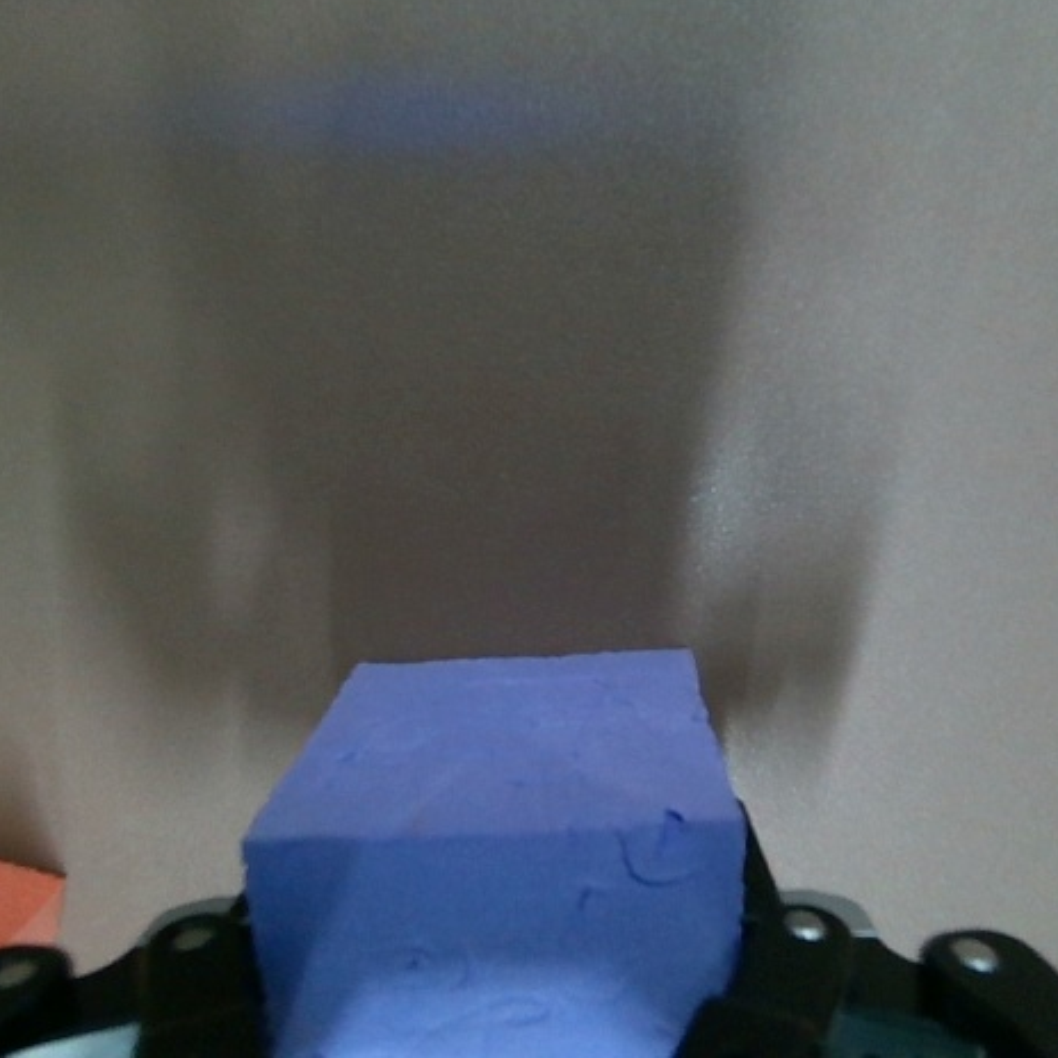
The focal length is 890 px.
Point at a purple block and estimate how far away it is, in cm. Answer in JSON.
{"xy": [493, 853], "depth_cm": 10.5}
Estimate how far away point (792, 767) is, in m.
0.166
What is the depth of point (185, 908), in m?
0.117
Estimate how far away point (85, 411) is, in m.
0.151
